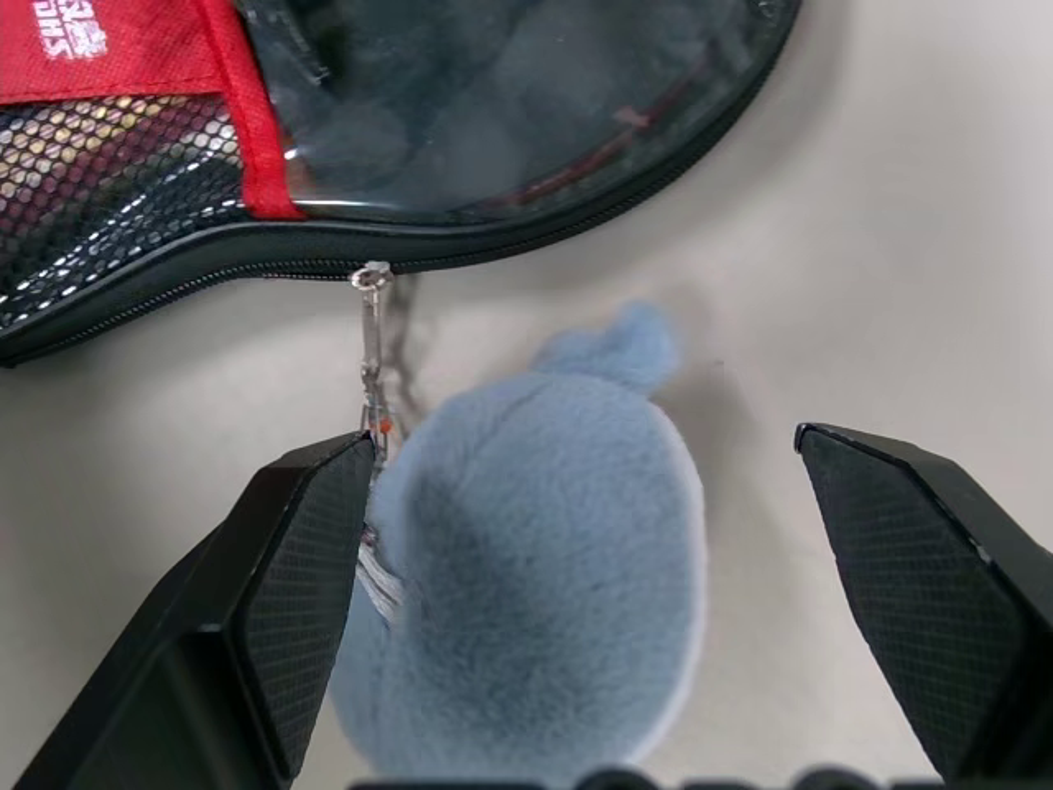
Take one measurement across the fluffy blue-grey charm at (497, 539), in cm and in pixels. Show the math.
Physical size: about 5.1 cm
Opposite edges: (379, 533), (702, 551)
Size in the image = sqrt((702 - 379)^2 + (551 - 533)^2) = 324 px
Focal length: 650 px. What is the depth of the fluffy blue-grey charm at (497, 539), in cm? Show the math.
Distance = focal length * physical size / size in the image = 650 * 5.1 / 324 = 10.2 cm
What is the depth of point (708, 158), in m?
0.161
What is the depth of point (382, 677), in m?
0.101
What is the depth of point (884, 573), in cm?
8.2
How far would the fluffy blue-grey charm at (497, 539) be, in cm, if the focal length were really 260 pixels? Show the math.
Distance = focal length * physical size / size in the image = 260 * 5.1 / 324 = 4.1 cm
